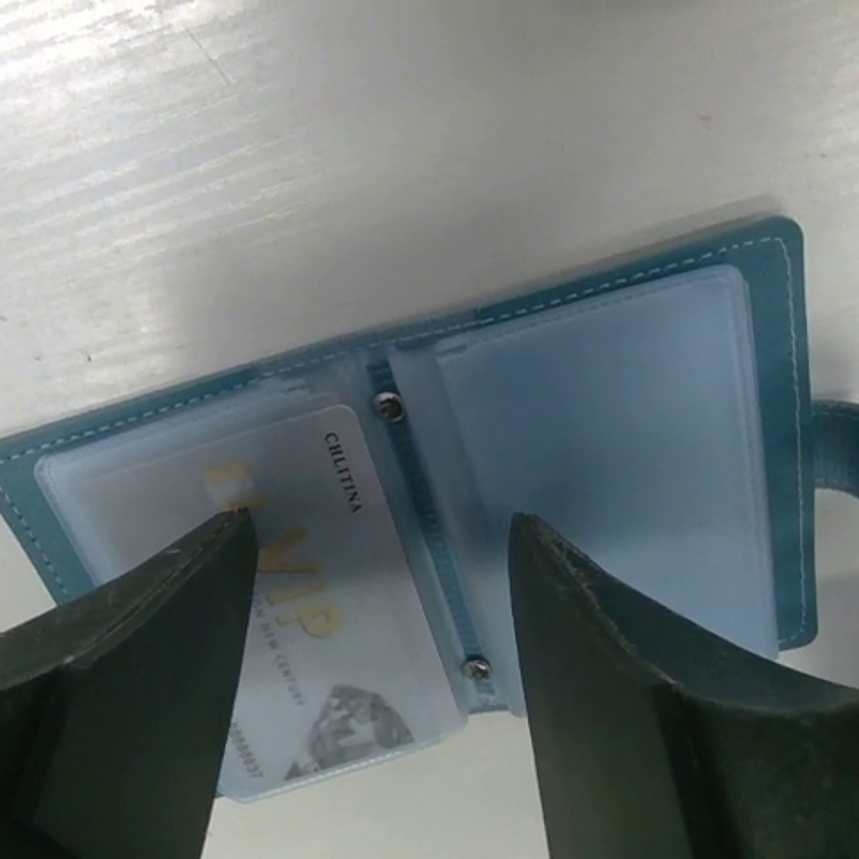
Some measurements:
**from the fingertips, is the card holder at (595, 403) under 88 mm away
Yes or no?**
Yes

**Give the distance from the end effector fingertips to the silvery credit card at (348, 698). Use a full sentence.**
From the end effector fingertips to the silvery credit card at (348, 698) it is 0.047 m.

